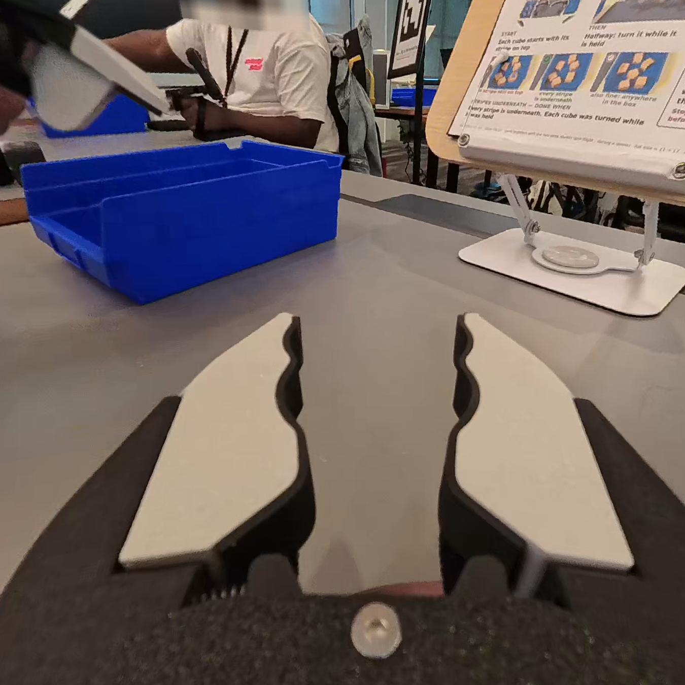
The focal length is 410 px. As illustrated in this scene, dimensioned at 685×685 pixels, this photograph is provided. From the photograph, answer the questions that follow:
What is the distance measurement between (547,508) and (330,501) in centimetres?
16.6

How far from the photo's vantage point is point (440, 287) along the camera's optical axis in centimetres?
42.5

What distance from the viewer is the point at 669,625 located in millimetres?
49

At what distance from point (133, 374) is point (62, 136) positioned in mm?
1370

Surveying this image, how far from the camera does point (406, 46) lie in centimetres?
117.7

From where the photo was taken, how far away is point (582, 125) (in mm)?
331

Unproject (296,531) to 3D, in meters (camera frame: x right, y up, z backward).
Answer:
(-0.007, -0.034, -0.074)

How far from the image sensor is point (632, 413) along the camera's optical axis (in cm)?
25.2

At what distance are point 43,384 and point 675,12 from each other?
21.61 inches

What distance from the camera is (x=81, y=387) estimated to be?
311mm

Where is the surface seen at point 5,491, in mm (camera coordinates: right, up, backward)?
(-176, -80, -237)

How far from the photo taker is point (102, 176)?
0.524 m

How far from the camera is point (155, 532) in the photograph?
0.218 ft

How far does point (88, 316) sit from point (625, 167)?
0.470 m

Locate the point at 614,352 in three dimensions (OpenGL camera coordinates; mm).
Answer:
(225, -8, -312)

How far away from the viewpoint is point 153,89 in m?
0.282
